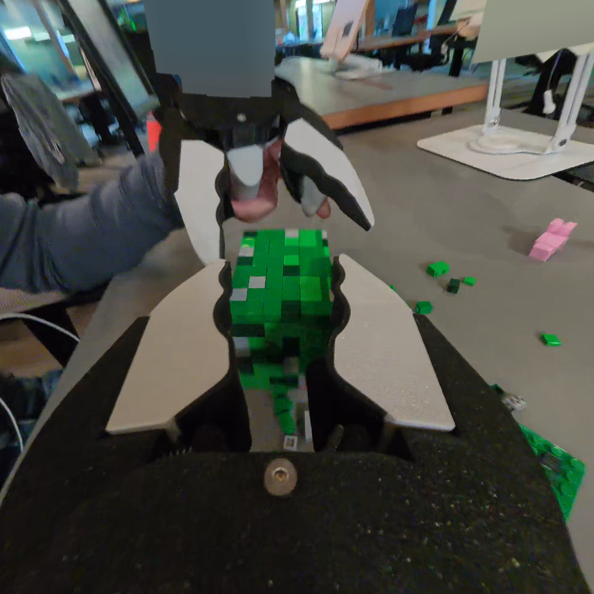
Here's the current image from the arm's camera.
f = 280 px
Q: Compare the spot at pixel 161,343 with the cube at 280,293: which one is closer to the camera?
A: The spot at pixel 161,343.
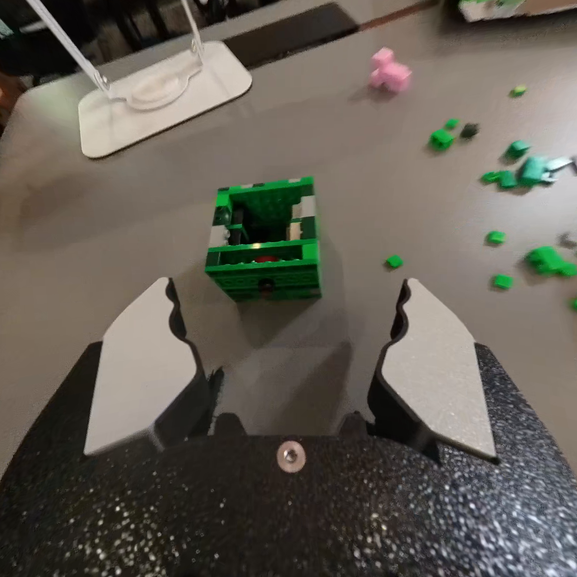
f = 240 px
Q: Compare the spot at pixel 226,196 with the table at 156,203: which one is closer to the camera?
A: The spot at pixel 226,196.
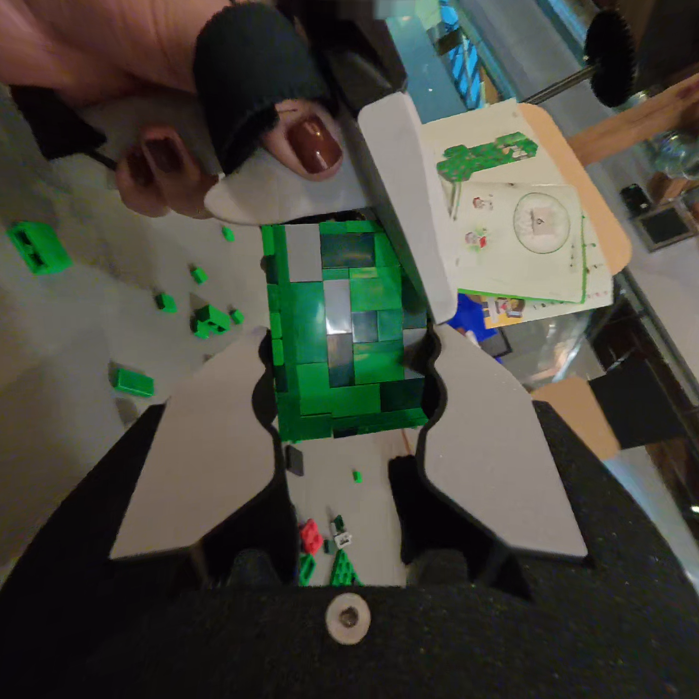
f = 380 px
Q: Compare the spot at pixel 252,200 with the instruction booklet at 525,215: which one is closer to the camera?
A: The spot at pixel 252,200.
